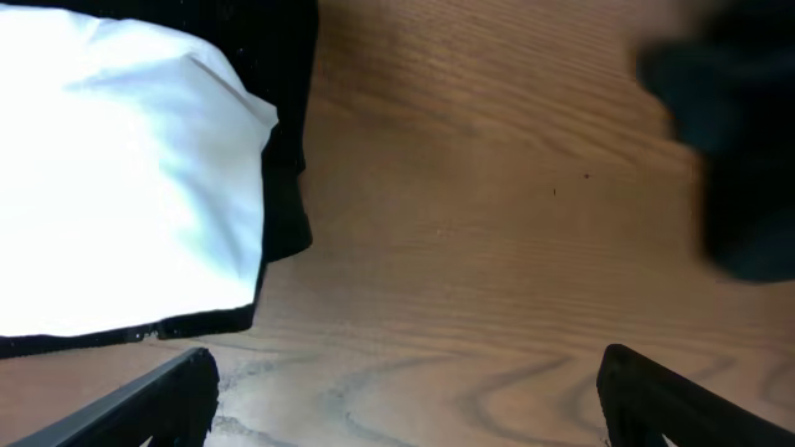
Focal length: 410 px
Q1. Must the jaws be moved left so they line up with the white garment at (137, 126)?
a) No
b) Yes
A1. b)

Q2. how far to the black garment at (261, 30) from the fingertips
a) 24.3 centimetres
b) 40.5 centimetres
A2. a)

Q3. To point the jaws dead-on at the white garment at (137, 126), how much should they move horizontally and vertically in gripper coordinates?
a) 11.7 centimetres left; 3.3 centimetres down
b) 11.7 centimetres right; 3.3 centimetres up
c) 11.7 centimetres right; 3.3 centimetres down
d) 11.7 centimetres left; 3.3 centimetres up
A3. d)

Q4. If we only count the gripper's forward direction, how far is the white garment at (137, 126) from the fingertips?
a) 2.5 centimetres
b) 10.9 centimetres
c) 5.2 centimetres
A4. b)

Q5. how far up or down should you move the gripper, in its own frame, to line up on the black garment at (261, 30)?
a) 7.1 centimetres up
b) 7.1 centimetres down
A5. a)

